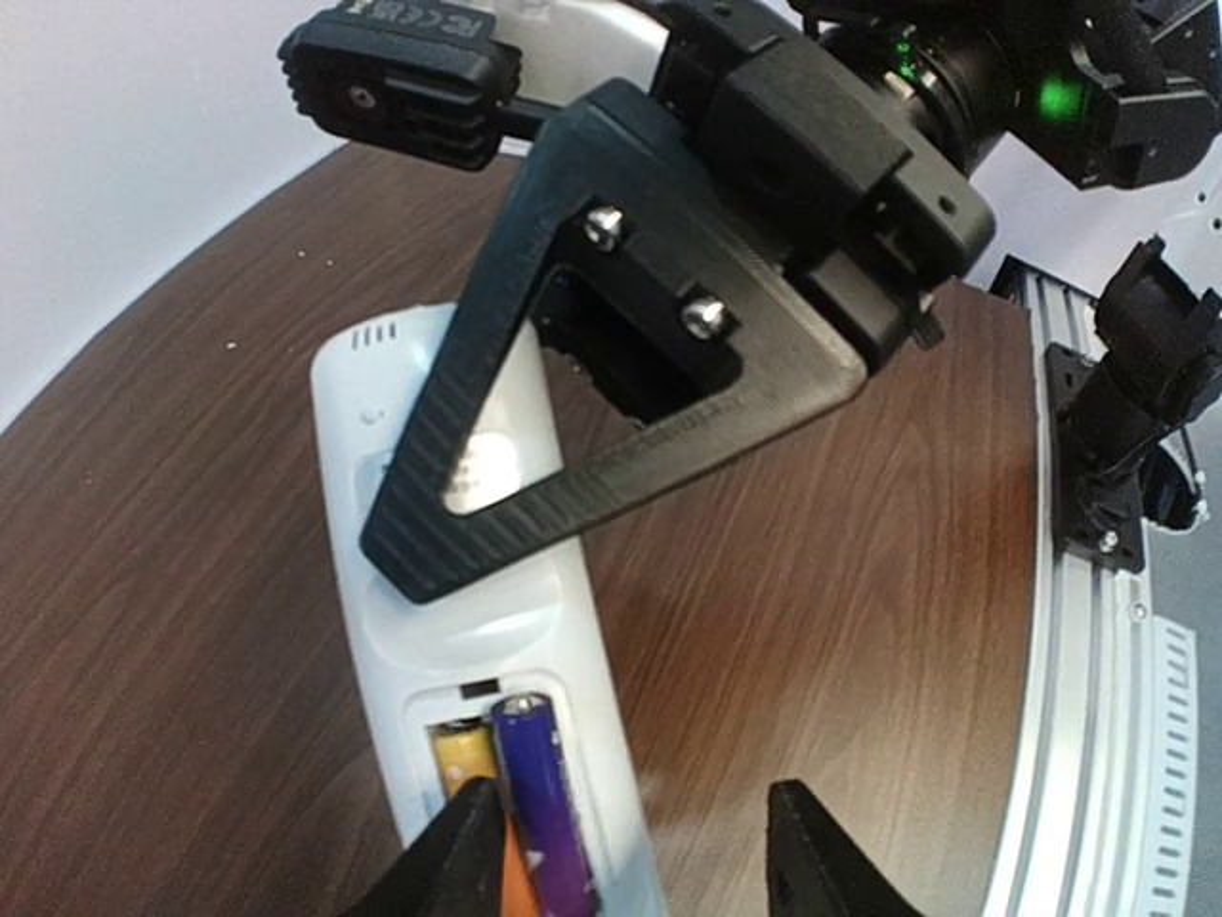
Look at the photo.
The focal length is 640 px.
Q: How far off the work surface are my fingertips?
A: 16.5cm
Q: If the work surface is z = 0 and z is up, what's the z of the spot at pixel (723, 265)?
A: 21.7cm
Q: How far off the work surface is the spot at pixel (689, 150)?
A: 22.7cm
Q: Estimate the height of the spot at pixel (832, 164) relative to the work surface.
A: 23.4cm
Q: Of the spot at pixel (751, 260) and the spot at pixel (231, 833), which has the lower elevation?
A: The spot at pixel (231, 833)
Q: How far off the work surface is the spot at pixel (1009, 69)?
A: 23.9cm
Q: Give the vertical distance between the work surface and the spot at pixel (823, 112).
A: 24.0cm
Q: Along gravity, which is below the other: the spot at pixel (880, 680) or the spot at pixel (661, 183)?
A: The spot at pixel (880, 680)
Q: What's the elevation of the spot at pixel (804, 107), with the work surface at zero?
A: 24.0cm
